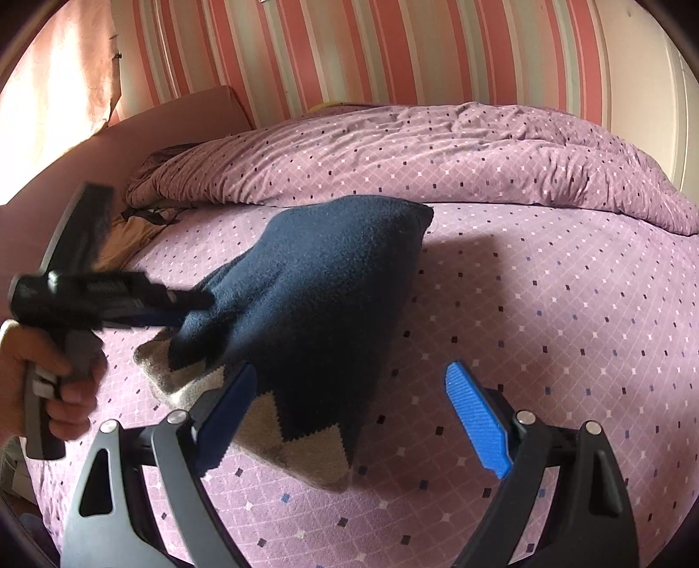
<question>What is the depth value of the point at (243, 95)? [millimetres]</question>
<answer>1334 millimetres</answer>
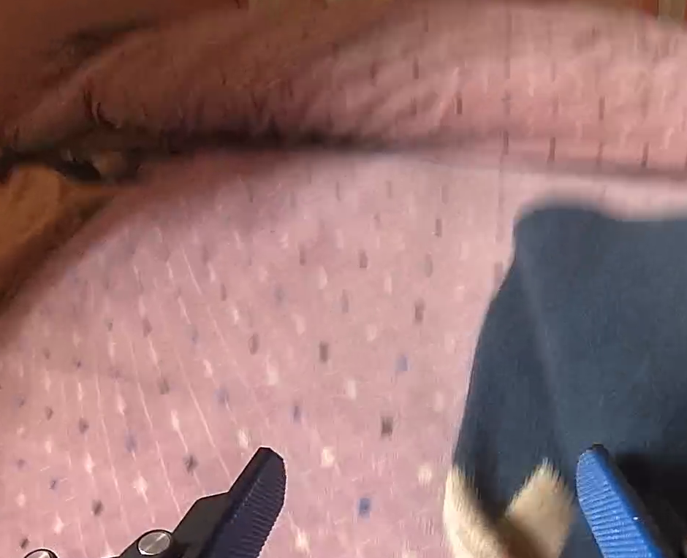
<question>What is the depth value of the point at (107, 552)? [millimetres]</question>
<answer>197 millimetres</answer>
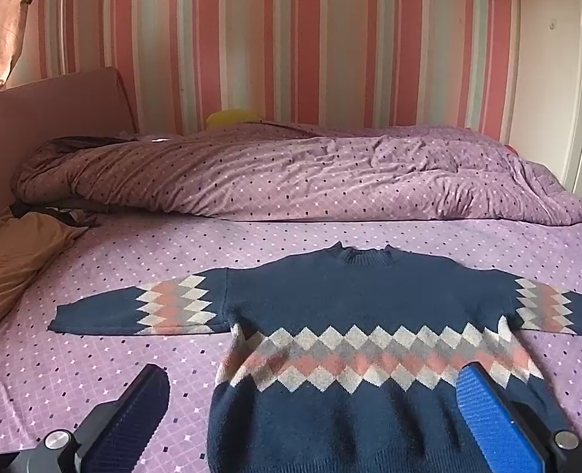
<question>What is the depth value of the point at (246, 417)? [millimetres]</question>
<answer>416 millimetres</answer>
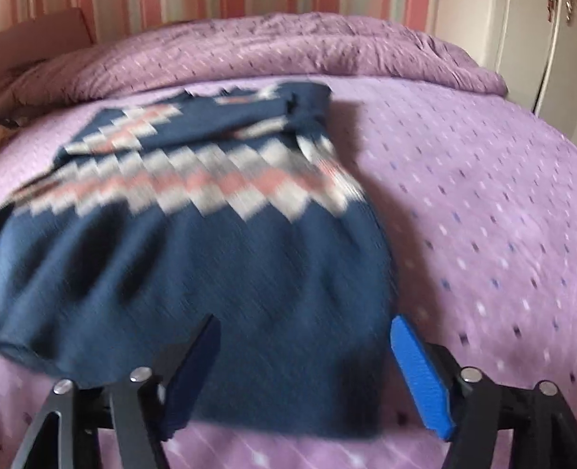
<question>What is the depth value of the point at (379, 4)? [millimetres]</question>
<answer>1203 millimetres</answer>
